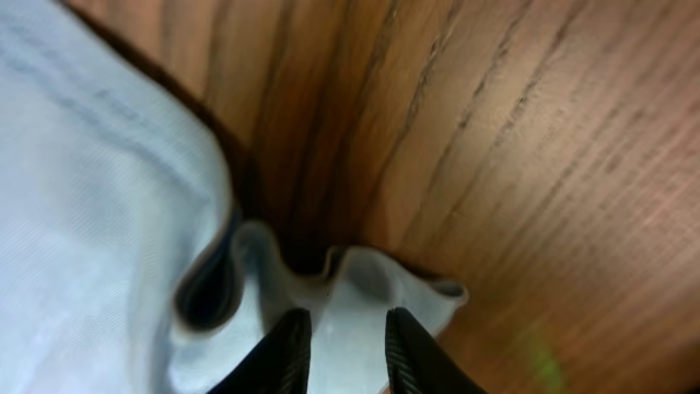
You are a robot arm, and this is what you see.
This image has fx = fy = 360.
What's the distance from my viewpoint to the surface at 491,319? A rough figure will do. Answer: 11cm
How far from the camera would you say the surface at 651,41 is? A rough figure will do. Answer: 7cm
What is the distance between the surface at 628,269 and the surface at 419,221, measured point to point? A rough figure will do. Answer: 6cm
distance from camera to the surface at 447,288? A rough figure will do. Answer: 10cm
